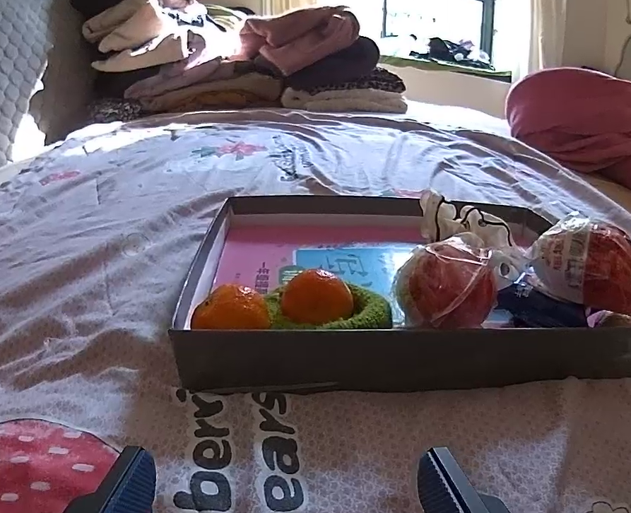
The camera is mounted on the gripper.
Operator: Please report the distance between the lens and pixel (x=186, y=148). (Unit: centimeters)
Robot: 67.9
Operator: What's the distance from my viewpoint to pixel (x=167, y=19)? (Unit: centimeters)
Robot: 118.1
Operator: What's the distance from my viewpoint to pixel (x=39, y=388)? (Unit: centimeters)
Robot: 19.6
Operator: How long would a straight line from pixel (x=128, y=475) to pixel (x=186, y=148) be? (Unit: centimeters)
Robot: 65.6
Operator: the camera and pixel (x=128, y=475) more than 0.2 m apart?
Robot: no
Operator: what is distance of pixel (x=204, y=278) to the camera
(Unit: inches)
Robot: 11.1
